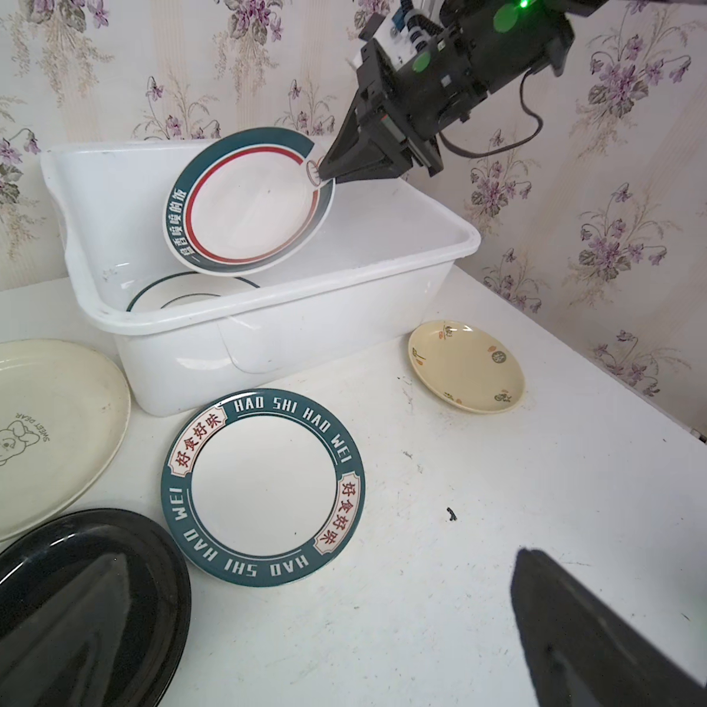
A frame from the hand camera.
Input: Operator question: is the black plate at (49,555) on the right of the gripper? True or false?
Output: False
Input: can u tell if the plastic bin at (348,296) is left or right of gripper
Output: Right
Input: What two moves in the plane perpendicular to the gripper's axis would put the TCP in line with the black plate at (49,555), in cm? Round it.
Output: Left by 20 cm / down by 17 cm
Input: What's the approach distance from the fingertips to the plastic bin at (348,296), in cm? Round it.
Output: About 32 cm
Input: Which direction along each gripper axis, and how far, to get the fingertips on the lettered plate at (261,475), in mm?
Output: Left by 53 mm / down by 177 mm / forward by 221 mm
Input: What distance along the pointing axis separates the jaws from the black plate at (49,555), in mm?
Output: About 137 mm
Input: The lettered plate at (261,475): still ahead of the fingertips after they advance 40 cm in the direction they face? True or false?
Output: False
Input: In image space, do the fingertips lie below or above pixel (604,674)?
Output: Above
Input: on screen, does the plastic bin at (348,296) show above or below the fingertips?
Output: Above
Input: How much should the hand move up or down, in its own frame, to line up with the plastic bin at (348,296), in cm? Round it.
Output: Down by 5 cm
